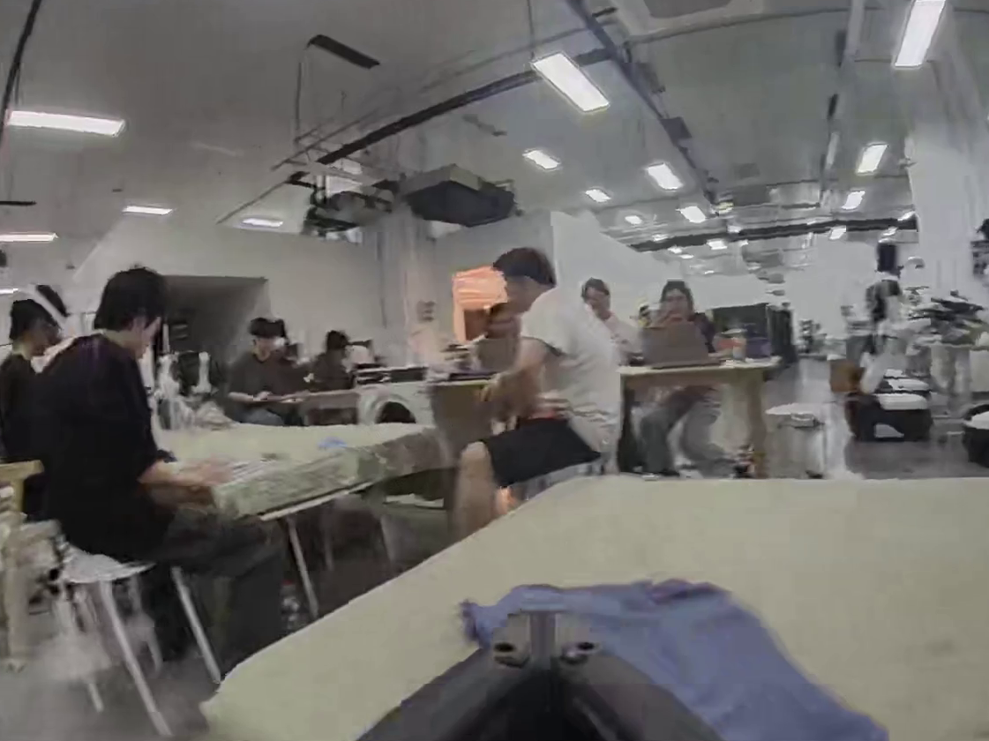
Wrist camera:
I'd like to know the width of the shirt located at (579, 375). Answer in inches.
approx. 11.6 inches
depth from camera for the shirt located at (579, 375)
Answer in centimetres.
approx. 177.2 centimetres
